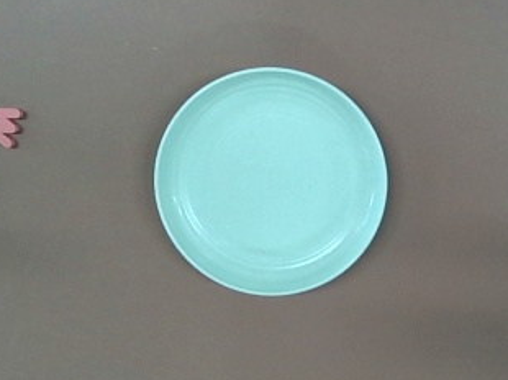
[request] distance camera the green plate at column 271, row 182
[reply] 0.56 meters
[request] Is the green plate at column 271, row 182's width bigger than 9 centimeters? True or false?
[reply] True
